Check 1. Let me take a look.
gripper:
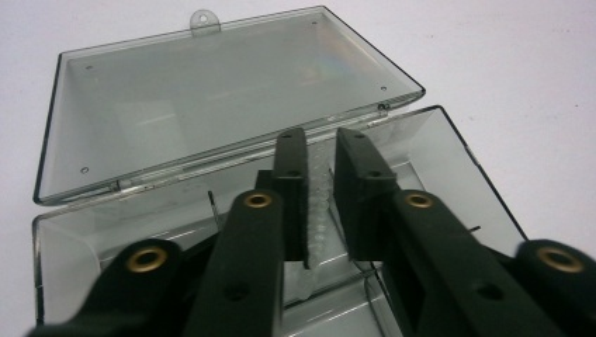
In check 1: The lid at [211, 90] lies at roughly 197 mm from the camera.
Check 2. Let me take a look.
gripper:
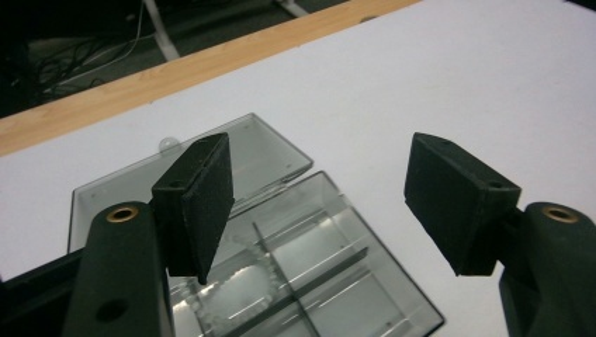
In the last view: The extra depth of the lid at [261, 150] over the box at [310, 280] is 82 mm.
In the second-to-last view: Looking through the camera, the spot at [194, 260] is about 68 mm away.
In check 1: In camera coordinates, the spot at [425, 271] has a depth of 61 mm.
